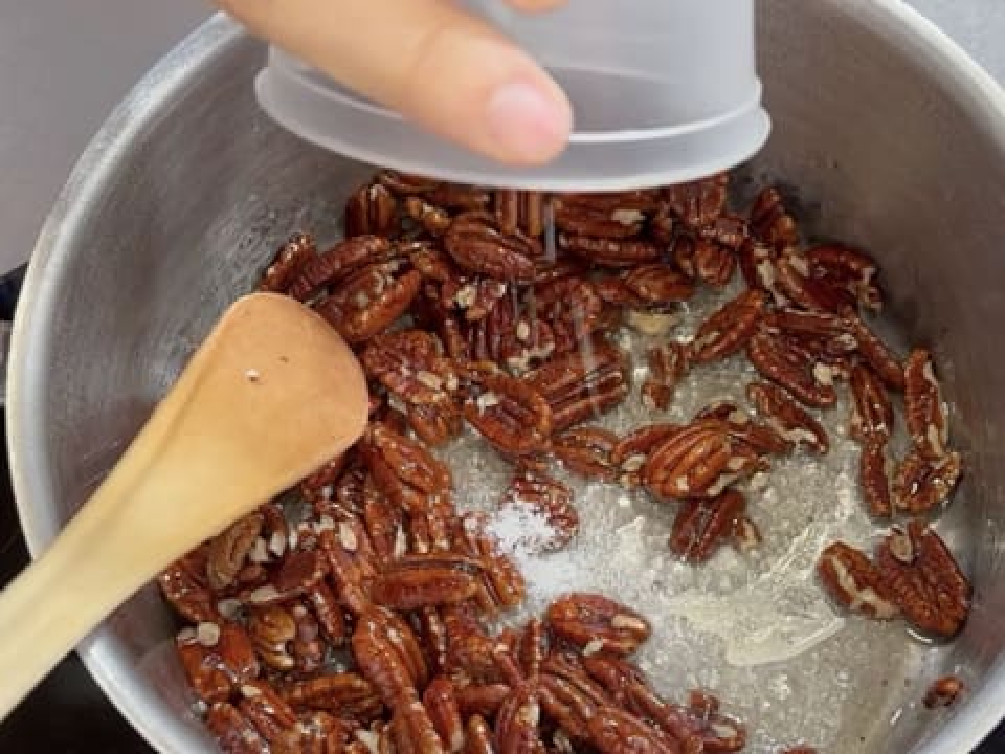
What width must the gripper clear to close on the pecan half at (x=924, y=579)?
The pecan half at (x=924, y=579): about 1.8 cm.

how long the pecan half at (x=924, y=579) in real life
That's around 3.0 cm.

